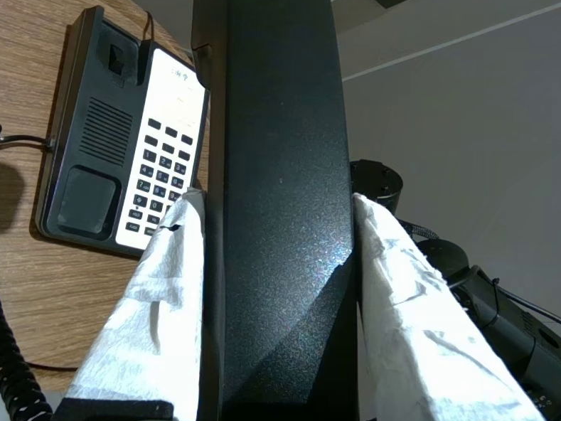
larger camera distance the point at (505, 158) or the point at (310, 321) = The point at (505, 158).
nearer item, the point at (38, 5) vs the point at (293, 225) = The point at (293, 225).
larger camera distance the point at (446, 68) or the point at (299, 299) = The point at (446, 68).
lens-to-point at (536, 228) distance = 81 centimeters.
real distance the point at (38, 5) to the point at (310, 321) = 48 centimeters.
